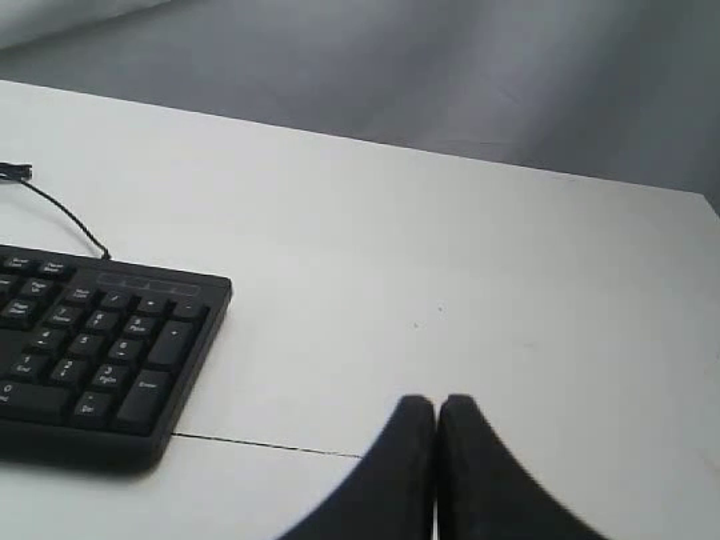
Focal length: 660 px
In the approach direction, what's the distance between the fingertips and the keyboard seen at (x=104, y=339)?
21.4 centimeters

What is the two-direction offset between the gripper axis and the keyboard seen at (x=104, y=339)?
Left 16.5 centimeters, down 6.9 centimeters

